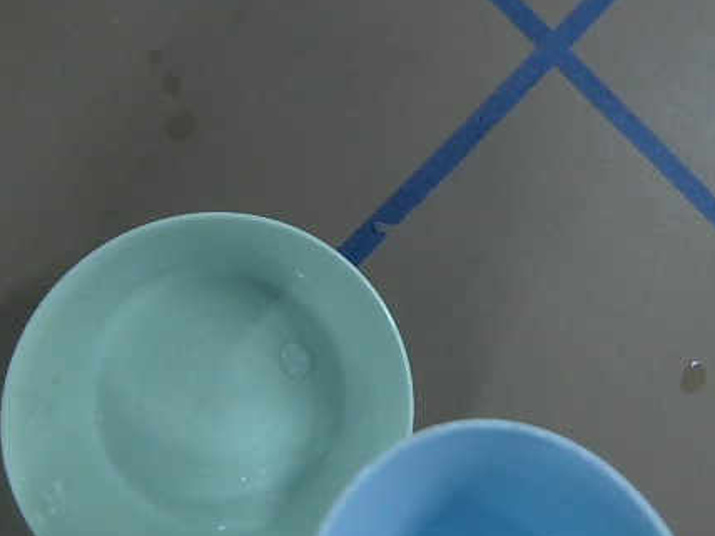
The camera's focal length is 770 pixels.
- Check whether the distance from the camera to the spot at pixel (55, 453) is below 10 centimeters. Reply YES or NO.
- NO
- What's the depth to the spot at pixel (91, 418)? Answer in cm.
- about 26.9 centimeters
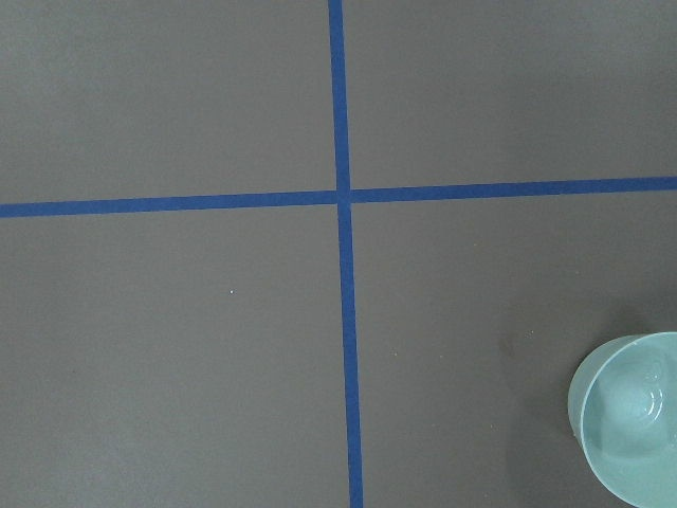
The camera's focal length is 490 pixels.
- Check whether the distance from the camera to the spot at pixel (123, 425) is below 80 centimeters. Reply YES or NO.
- YES
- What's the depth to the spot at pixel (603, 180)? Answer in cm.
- about 36.4 centimeters
